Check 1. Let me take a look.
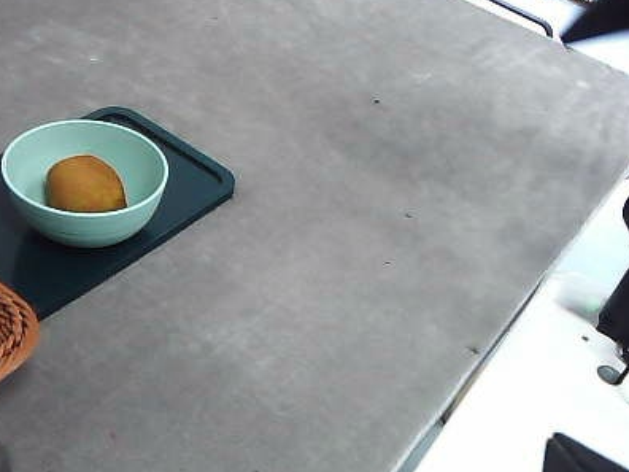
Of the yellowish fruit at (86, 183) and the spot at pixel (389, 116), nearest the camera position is the yellowish fruit at (86, 183).
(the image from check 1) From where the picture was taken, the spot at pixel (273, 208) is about 64.0cm away.
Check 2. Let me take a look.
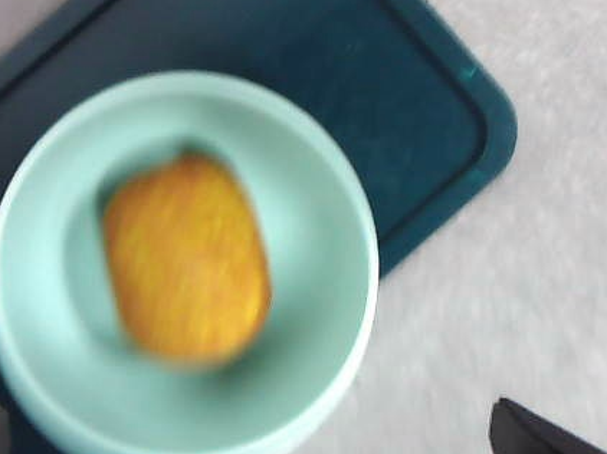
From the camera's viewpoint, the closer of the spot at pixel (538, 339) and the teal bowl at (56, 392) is the teal bowl at (56, 392).
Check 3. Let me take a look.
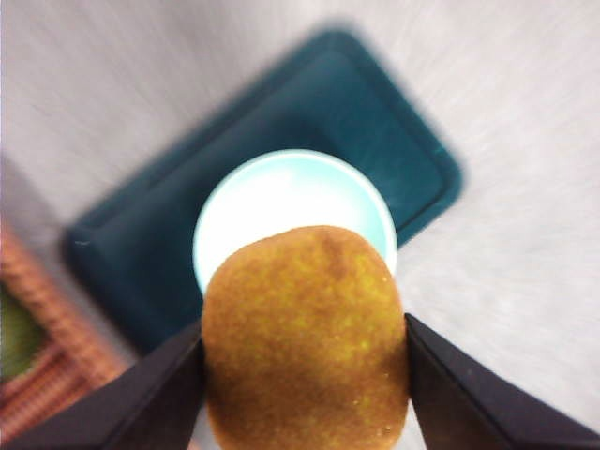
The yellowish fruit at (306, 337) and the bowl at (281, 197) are 20.6cm apart.
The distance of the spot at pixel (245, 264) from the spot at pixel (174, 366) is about 2.8cm.
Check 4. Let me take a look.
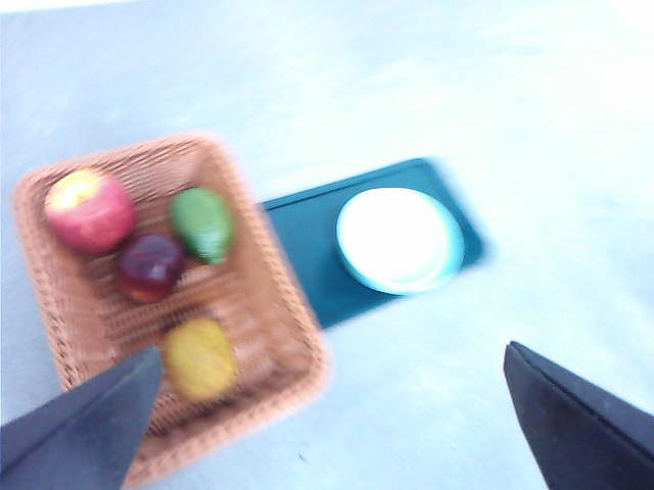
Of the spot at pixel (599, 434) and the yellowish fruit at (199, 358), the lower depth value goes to the spot at pixel (599, 434).
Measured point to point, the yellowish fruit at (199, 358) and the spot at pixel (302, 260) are 16.4cm apart.
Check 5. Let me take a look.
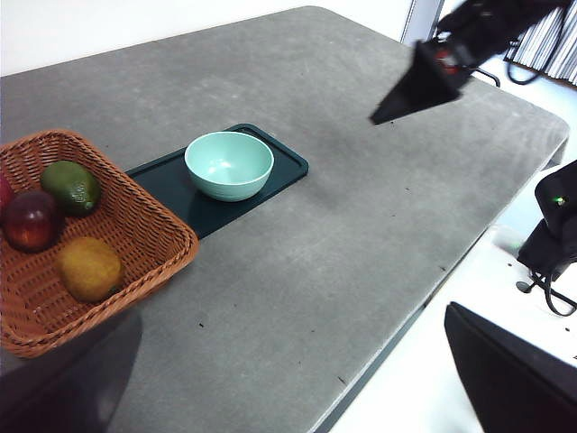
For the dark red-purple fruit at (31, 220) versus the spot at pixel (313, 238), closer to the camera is the dark red-purple fruit at (31, 220).
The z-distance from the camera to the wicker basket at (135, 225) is 49.1cm.
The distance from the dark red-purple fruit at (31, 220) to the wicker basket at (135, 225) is 10.5cm.
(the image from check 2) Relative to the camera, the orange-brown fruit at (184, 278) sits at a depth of 21.2cm.
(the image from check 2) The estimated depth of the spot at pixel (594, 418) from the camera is 27.1cm.
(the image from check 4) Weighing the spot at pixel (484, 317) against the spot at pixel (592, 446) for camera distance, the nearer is the spot at pixel (592, 446).
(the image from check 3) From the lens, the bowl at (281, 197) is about 30.0cm away.
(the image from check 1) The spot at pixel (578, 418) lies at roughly 52.2cm from the camera.
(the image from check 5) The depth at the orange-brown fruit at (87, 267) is 41.1cm.
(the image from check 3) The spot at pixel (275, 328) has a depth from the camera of 10.0cm.
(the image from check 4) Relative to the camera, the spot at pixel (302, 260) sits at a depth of 50.8cm.
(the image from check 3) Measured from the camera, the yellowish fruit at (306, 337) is 10.0cm away.
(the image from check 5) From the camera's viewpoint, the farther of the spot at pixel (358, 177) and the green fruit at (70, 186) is the spot at pixel (358, 177).
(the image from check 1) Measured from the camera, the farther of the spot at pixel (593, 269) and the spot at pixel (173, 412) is the spot at pixel (593, 269).
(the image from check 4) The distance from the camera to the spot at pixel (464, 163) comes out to 63.1cm.
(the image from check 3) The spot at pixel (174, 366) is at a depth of 9.4cm.
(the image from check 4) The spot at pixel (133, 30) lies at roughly 61.3cm from the camera.
